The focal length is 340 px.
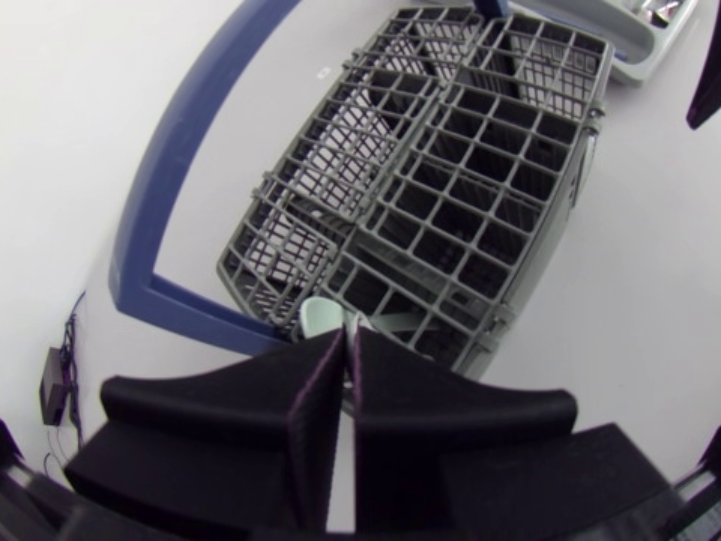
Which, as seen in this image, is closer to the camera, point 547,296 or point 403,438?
point 403,438

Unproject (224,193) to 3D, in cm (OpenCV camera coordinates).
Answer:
(-17.7, -9.8, 41.0)

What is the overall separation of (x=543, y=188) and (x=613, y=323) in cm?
13.6

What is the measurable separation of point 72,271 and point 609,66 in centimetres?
92.2

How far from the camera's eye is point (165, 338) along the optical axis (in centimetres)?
39.9

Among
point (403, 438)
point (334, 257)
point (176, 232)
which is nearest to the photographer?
point (403, 438)

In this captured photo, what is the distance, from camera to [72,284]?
599 mm

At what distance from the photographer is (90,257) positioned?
59.8 cm

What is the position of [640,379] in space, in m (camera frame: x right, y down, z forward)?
(0.187, 0.078, 0.163)

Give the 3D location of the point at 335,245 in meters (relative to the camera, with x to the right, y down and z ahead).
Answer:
(-0.011, -0.011, 0.154)

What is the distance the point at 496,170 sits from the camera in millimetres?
134

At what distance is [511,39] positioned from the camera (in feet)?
0.458

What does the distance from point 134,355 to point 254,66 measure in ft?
1.678

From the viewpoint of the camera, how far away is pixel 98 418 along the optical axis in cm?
47.6

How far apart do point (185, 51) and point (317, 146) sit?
51.8 centimetres

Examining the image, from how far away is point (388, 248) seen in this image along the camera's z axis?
142 mm

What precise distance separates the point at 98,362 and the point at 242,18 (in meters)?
0.703

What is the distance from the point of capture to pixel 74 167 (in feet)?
1.497

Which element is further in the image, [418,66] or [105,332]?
[105,332]

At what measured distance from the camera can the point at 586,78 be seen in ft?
0.378

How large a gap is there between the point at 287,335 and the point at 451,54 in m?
0.167

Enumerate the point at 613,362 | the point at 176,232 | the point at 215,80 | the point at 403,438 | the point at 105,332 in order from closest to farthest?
1. the point at 403,438
2. the point at 215,80
3. the point at 613,362
4. the point at 176,232
5. the point at 105,332

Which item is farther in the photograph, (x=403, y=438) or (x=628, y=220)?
(x=628, y=220)
